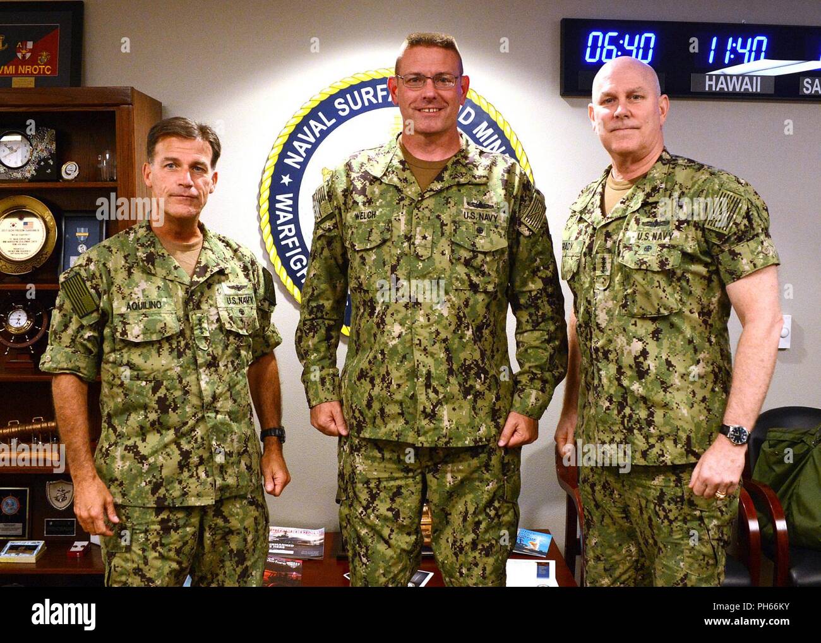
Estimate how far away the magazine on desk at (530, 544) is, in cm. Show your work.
Endpoints: (516, 540), (550, 546)
Real size ≈ 14.9 cm
Size in the image = √((550 − 516)² + (546 − 540)²) = 35 px
Focal length ≈ 720 px
Distance from the camera = focal length × real size / size in the image = 720 × 14.9 / 35 = 306.5 cm
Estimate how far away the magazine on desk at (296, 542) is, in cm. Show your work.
Endpoints: (268, 542), (324, 544)
Real size ≈ 24.1 cm
Size in the image = √((324 − 268)² + (544 − 542)²) = 56 px
Distance from the camera = focal length × real size / size in the image = 720 × 24.1 / 56 = 309.9 cm
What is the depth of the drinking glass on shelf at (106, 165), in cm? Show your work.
Endpoints: (106, 150), (107, 181)
Real size ≈ 13.3 cm
Size in the image = √((107 − 106)² + (181 − 150)²) = 31 px
Distance from the camera = focal length × real size / size in the image = 720 × 13.3 / 31 = 308.9 cm
